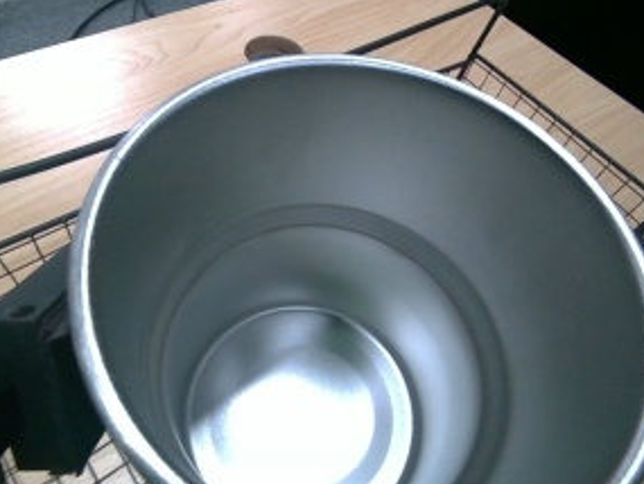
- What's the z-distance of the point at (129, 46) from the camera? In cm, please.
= 38.5
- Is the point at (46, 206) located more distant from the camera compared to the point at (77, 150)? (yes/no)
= Yes.
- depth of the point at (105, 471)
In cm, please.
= 21.3
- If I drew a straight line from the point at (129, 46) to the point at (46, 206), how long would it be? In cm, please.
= 16.3
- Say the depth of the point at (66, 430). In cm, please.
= 6.8
